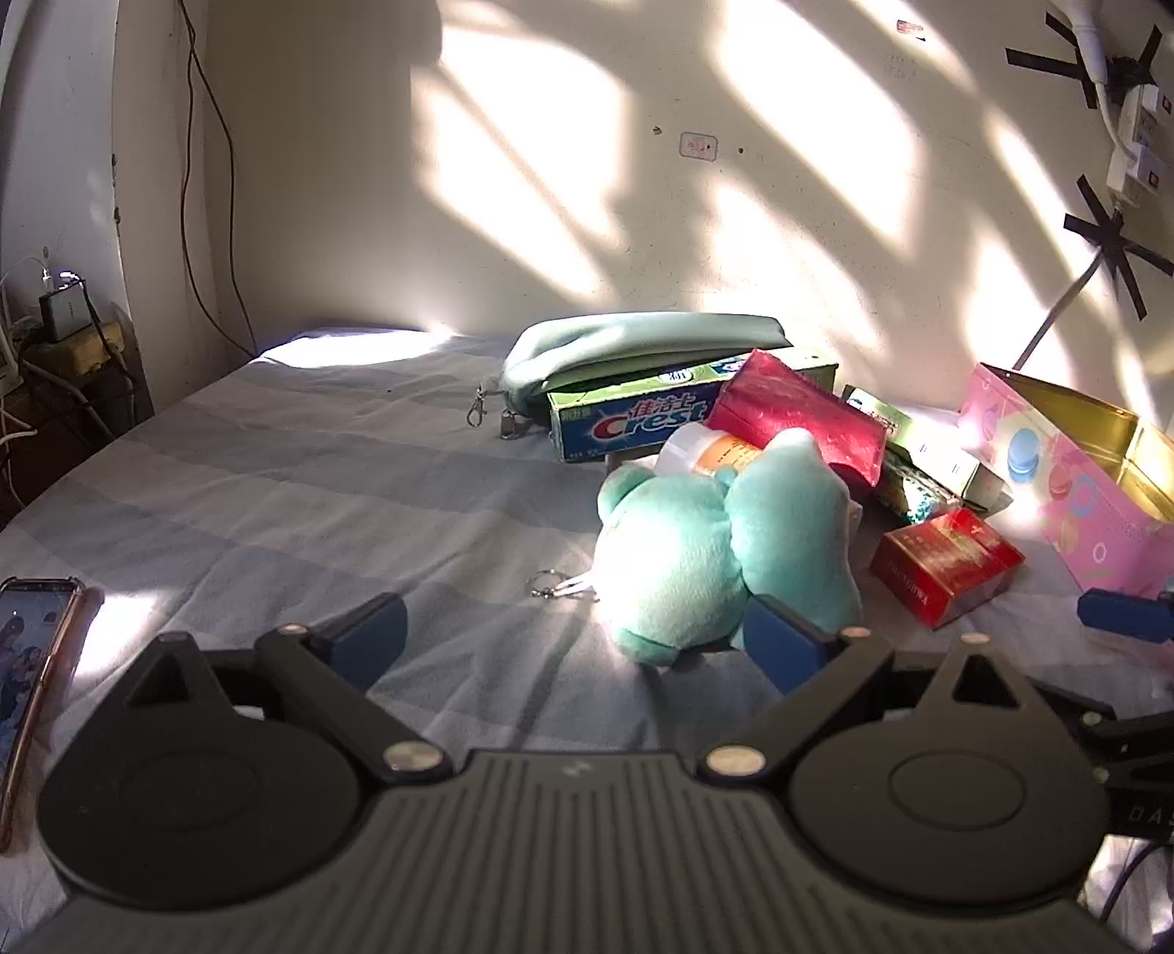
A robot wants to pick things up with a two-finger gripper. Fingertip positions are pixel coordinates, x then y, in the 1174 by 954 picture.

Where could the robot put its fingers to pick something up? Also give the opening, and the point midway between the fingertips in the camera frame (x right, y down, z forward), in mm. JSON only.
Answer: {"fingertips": [[867, 547], [951, 636]], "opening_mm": 74, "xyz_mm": [175, 61, 242]}

